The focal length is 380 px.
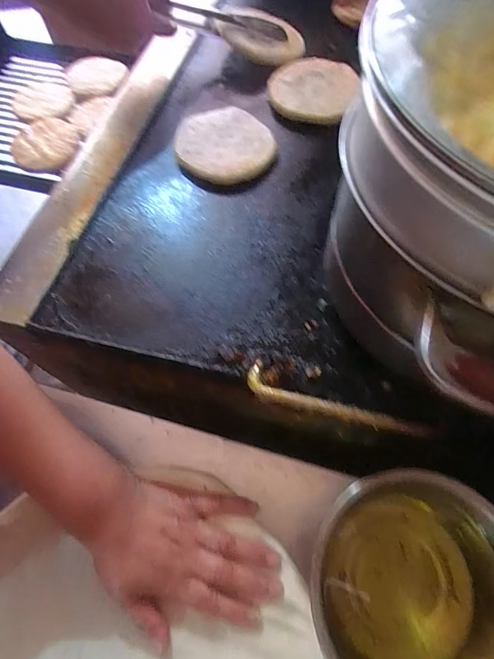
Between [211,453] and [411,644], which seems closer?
[411,644]

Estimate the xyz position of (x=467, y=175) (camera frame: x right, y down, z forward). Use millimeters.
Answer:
(90, -63, 151)

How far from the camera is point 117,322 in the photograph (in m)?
0.35

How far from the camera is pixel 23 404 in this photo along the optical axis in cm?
31.1

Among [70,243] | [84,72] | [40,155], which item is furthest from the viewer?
[84,72]

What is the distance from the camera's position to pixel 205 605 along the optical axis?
32.0cm

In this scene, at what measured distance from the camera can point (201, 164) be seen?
436 millimetres

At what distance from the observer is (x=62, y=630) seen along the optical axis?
0.33 m

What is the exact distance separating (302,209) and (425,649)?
418 mm

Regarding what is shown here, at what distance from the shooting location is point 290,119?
0.49 metres

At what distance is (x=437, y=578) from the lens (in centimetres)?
32.0

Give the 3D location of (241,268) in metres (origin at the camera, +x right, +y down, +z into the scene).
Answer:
(-0.006, -0.061, 0.379)

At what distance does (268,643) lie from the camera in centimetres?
31.5

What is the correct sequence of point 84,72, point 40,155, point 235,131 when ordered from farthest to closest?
point 84,72 > point 40,155 > point 235,131

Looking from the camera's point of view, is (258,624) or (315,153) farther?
(315,153)

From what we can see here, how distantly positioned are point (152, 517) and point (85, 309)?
7.88 inches

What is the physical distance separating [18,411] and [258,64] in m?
0.52

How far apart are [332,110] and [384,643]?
546 mm

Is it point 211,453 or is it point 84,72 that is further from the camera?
point 84,72

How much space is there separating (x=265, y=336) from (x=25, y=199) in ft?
5.78

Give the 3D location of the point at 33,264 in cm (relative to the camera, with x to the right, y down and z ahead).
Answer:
(-21.3, -6.5, 38.2)

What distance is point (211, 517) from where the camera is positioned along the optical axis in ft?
1.14

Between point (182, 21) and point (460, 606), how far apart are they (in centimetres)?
74.5
